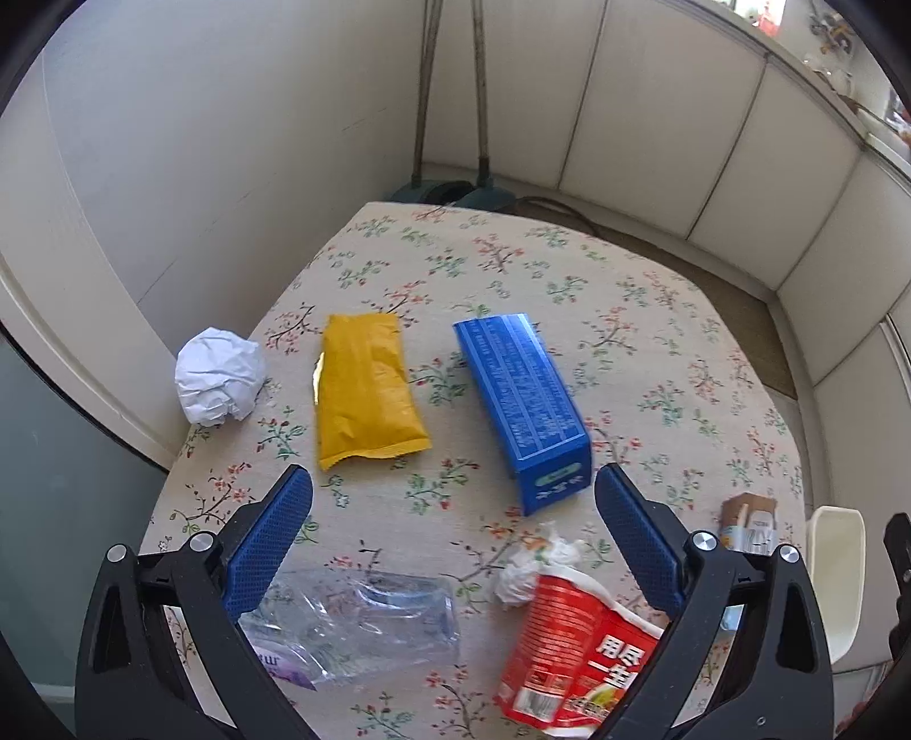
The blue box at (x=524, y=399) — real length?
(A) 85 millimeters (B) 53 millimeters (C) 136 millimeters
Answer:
(C) 136 millimeters
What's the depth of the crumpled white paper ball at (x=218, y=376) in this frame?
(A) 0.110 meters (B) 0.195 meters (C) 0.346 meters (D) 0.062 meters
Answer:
(B) 0.195 meters
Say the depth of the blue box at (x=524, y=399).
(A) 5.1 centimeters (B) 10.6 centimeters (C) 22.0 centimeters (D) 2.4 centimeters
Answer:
(C) 22.0 centimeters
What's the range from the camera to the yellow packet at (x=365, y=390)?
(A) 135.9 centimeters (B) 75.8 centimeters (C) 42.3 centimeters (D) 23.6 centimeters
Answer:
(D) 23.6 centimeters
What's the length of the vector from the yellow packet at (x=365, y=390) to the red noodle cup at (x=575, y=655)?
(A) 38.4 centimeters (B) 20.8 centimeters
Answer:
(B) 20.8 centimeters
